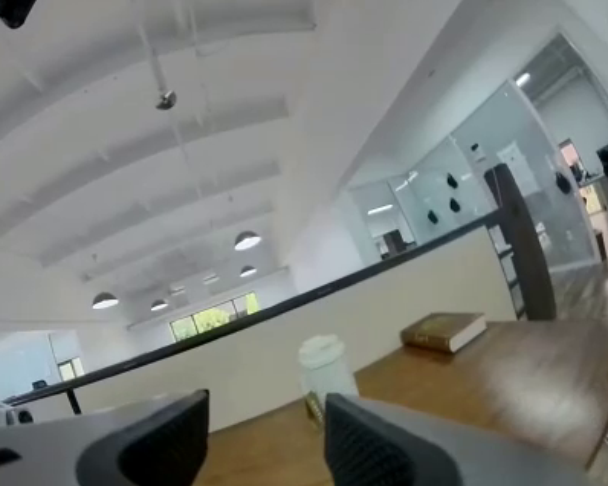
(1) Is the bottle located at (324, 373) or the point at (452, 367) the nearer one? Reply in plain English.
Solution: The bottle located at (324, 373) sits closer.
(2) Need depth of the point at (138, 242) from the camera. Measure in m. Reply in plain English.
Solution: Close to 4.24 meters.
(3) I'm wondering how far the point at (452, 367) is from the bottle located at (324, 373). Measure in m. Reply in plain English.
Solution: My estimate is 0.34 meters.
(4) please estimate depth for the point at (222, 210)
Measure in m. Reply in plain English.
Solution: It's roughly 4.87 meters from the lens.
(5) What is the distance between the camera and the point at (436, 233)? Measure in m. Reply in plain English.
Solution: Looks like 4.19 meters.
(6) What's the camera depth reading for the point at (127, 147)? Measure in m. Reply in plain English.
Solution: I'd say 2.62 meters.
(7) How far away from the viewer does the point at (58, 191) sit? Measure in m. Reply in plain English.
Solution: I'd estimate 2.26 meters.
